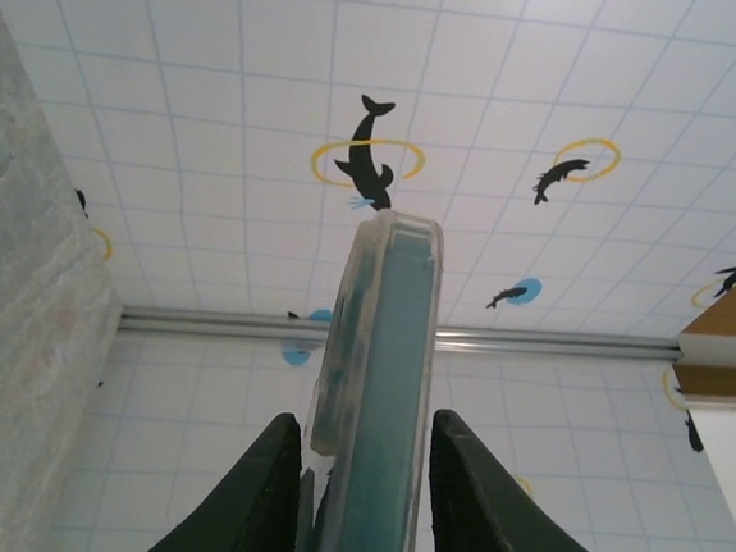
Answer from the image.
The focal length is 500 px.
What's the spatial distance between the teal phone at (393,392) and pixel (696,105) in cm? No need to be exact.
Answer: ~60 cm
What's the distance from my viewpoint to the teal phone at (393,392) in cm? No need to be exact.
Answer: ~8 cm
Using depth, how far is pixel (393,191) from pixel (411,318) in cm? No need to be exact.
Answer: ~54 cm
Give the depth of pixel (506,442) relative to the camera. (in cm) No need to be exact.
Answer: ~78 cm
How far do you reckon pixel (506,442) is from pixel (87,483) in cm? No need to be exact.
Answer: ~60 cm
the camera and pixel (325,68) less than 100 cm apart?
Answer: yep
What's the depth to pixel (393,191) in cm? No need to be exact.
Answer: ~61 cm
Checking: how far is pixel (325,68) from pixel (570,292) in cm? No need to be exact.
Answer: ~52 cm
